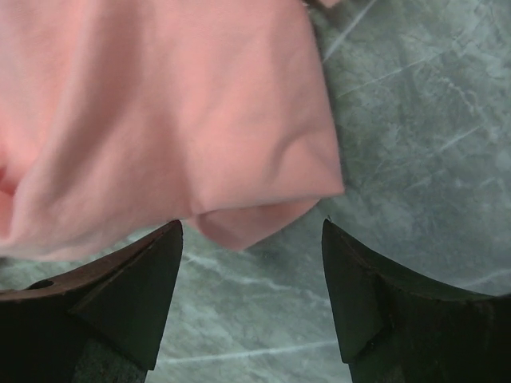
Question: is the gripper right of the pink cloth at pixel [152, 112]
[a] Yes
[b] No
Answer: a

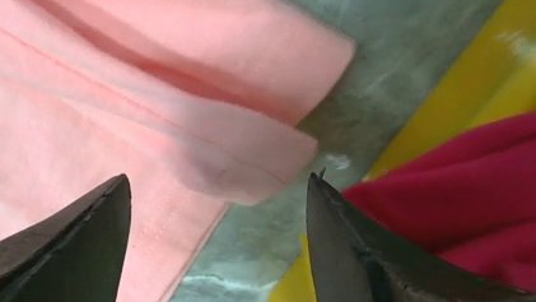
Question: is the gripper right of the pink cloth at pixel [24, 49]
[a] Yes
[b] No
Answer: a

